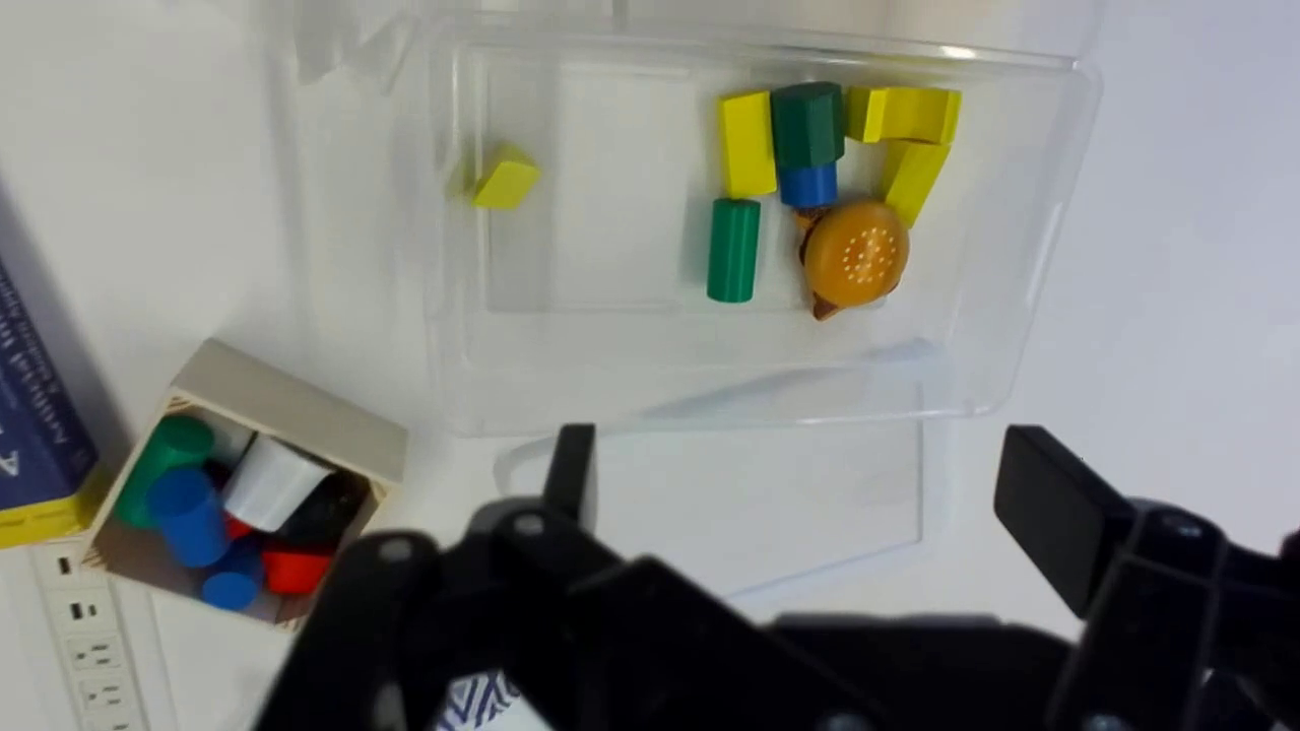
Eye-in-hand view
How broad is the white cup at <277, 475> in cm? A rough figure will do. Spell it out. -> Four centimetres.
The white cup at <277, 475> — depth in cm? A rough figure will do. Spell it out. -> Forty-one centimetres.
